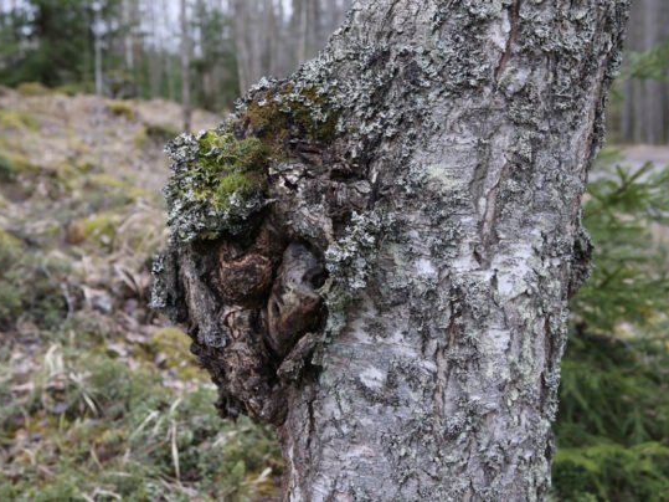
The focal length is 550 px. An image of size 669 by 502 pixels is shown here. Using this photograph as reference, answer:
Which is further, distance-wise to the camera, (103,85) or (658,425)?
(103,85)

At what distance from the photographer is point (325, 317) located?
1.27 meters

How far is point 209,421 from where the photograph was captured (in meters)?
3.13

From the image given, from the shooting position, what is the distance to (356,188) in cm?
125

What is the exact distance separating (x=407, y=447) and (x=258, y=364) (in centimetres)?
41

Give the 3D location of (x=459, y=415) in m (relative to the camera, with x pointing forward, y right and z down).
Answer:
(1.21, 0.27, 0.36)

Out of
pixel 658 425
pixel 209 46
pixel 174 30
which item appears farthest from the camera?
pixel 174 30

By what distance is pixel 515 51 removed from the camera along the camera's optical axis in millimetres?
1179

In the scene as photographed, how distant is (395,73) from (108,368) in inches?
114

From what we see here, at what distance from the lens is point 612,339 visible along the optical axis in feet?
12.8

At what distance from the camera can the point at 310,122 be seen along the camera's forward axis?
52.5 inches

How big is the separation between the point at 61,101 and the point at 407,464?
1572 centimetres

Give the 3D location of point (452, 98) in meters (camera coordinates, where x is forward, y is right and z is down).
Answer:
(1.20, 0.26, -0.33)

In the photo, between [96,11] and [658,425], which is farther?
[96,11]

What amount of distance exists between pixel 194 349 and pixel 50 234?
4.97 metres

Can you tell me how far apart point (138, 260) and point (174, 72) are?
2241cm

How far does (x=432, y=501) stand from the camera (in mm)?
1226

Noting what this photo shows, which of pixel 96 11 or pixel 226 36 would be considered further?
pixel 226 36

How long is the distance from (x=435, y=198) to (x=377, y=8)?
18.3 inches

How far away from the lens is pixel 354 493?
1.26m

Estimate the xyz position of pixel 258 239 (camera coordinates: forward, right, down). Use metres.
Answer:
(1.33, -0.18, -0.03)

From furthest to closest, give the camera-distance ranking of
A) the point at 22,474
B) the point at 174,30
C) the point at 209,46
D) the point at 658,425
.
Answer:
the point at 174,30, the point at 209,46, the point at 658,425, the point at 22,474

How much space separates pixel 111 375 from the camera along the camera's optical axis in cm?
344
